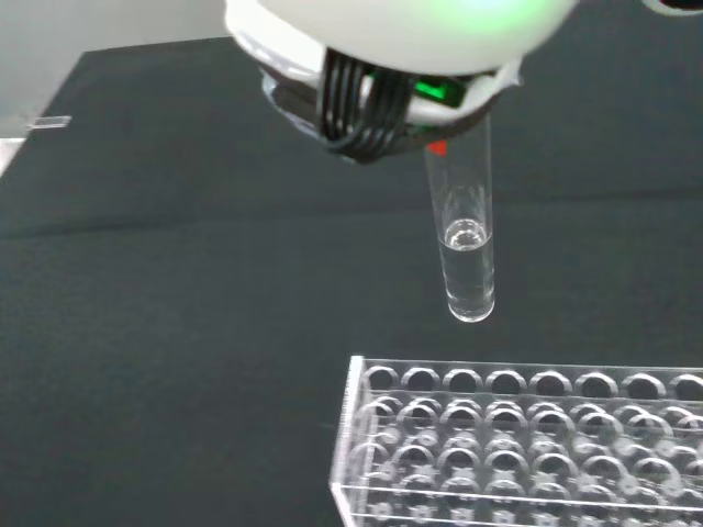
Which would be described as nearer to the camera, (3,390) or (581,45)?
(3,390)

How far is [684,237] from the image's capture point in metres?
0.518

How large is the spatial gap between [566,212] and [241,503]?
33.8cm

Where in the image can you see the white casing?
(398, 37)

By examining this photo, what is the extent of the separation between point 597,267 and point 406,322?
150 mm

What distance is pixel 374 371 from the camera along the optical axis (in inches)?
16.78

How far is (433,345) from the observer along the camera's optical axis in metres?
0.485

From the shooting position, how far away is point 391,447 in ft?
1.418

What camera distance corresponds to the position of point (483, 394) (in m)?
0.442

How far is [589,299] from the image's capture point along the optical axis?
0.493m

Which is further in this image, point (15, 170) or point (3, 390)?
point (15, 170)

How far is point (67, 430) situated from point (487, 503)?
11.60 inches

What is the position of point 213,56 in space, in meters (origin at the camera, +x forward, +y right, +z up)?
(0.816, -0.170, 0.252)

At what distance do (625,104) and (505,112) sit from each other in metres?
0.109

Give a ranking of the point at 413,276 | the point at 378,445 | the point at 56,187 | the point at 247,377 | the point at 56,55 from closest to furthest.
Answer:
1. the point at 378,445
2. the point at 247,377
3. the point at 413,276
4. the point at 56,187
5. the point at 56,55

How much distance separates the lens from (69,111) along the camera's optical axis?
0.778 m

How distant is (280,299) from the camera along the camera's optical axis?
0.537m

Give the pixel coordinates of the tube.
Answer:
[464,235]

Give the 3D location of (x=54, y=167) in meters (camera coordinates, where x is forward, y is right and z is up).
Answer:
(0.707, -0.313, 0.102)
